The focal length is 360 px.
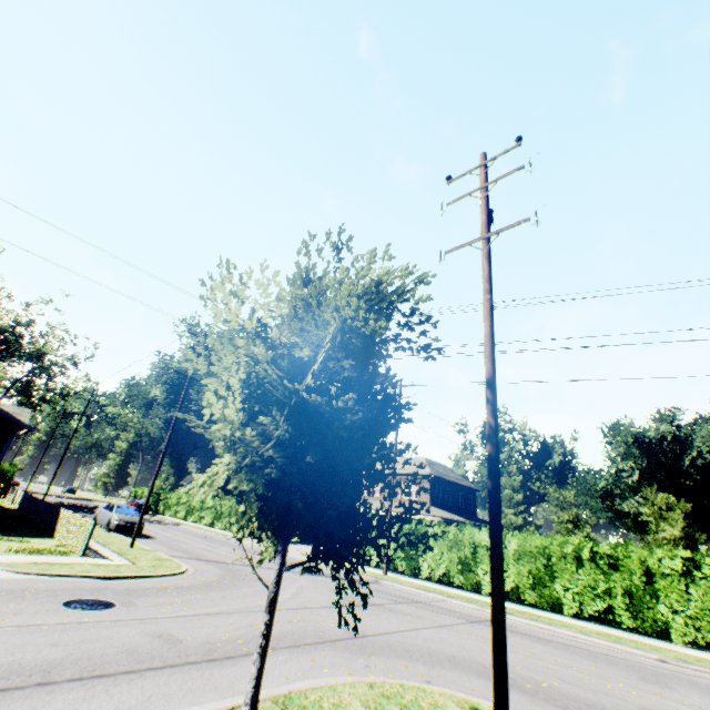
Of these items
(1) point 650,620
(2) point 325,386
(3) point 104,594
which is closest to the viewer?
(2) point 325,386

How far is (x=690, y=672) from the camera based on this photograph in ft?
33.1

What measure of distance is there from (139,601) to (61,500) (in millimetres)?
51825

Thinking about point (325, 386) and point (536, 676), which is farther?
point (536, 676)

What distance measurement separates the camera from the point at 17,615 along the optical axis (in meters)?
7.29

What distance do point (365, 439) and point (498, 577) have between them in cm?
303

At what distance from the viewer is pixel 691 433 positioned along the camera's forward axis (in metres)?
55.2

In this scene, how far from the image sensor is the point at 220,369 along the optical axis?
5.06 m

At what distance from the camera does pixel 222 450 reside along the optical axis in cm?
444

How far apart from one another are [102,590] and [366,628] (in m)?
7.37

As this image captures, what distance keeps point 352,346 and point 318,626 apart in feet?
27.6

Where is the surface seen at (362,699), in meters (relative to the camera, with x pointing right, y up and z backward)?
(0.12, -5.50, -5.66)

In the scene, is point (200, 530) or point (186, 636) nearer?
point (186, 636)

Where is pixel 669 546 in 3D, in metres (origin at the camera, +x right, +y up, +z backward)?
(26.59, -16.18, -30.02)

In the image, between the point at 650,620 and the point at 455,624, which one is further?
the point at 650,620

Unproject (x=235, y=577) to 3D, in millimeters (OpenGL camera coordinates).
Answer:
(-4724, -8811, -14062)

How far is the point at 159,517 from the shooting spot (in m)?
40.4

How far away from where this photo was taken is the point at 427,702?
19.2 feet

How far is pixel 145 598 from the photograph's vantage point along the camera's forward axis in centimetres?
972

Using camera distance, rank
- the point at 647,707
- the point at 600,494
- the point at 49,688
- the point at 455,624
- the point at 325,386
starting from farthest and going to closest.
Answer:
1. the point at 600,494
2. the point at 455,624
3. the point at 647,707
4. the point at 49,688
5. the point at 325,386

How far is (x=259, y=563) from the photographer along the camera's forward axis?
210 inches

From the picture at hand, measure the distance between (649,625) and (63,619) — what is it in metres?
19.1

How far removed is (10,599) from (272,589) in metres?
8.00
